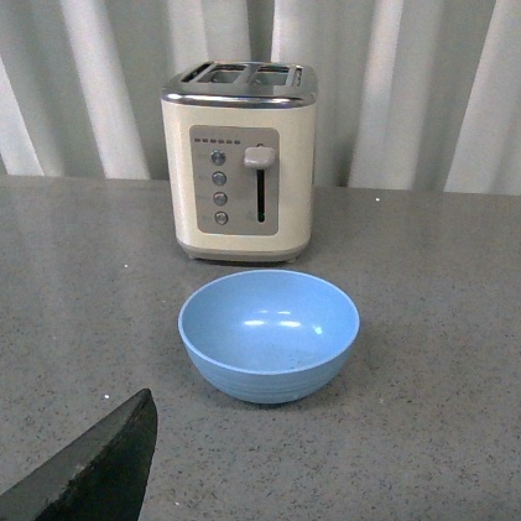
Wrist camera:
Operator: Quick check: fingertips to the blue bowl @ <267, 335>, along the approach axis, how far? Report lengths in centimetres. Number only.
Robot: 28.1
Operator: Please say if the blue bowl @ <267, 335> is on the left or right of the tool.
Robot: left
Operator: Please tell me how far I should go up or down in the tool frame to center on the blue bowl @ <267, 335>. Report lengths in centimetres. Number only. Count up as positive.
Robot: -16.9
